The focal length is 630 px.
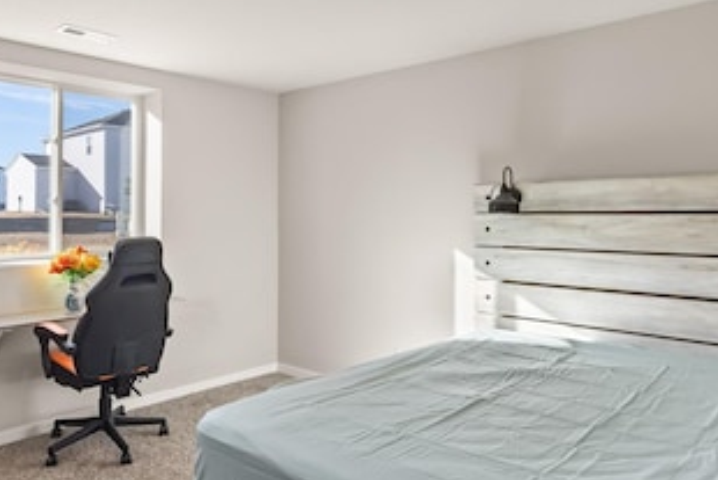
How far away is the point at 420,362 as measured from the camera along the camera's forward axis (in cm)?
283

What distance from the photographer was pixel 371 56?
400cm

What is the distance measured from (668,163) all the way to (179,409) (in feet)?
10.9

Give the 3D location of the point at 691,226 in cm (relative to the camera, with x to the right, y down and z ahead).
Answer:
(155, -7, 307)

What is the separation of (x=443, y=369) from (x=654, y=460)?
103 cm

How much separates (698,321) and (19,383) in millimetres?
3659

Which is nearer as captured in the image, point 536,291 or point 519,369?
point 519,369

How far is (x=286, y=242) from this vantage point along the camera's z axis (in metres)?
5.10

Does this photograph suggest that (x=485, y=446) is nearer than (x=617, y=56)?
Yes

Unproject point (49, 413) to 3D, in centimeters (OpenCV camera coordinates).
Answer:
(-191, 106, 377)

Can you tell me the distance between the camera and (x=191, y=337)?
4.54 metres

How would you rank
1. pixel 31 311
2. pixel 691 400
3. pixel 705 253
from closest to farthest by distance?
pixel 691 400
pixel 705 253
pixel 31 311

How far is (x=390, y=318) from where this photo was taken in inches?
175

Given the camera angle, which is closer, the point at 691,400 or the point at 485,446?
the point at 485,446

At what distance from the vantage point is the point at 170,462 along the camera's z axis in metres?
3.37

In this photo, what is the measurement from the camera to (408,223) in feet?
14.2

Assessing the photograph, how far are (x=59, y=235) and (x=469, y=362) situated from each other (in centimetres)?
273

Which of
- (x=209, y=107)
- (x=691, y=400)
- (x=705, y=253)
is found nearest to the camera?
(x=691, y=400)

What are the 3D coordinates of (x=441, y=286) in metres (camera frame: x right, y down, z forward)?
(0.52, 0.29, 4.16)

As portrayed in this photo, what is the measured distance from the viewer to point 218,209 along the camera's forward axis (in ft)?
15.4

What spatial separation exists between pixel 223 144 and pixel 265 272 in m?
1.09

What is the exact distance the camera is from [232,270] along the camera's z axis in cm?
482

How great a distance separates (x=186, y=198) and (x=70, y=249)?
881 millimetres
